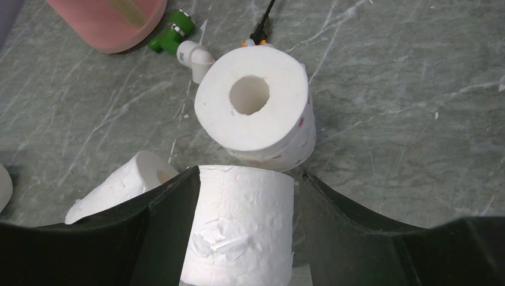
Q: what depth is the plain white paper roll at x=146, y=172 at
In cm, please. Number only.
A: 27.7
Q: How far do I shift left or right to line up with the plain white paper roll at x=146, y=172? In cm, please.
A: left 11.4
